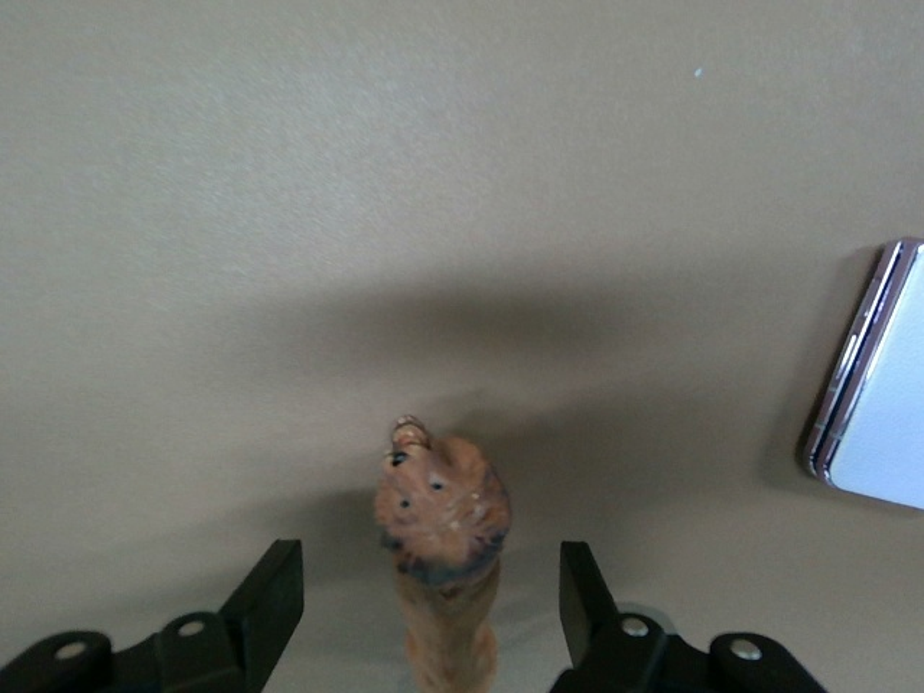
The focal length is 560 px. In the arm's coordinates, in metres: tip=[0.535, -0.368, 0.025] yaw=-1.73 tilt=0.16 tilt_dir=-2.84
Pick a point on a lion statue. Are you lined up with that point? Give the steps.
Lion statue: at (441, 558)
Spot straight below the gripper: (431, 564)
Offset right in the picture ~ 0.002 m
Offset up in the picture ~ 0.025 m
Picture right, in the arm's axes = (cos(yaw), sin(yaw)) = (cos(-1.73), sin(-1.73)) = (-0.159, -0.987)
Picture up, in the arm's axes = (-sin(yaw), cos(yaw)) = (0.987, -0.159)
Move = offset right * picture right + offset up * picture up = 0.002 * (-0.159, -0.987) + 0.025 * (0.987, -0.159) = (0.024, -0.006) m
New position = tip + move = (0.535, -0.368) + (0.024, -0.006) = (0.559, -0.374) m
Distance to move = sqrt(0.024**2 + (-0.006)**2) = 0.025 m
Lined up (within 0.02 m)? 0.025 >= 0.02, so no
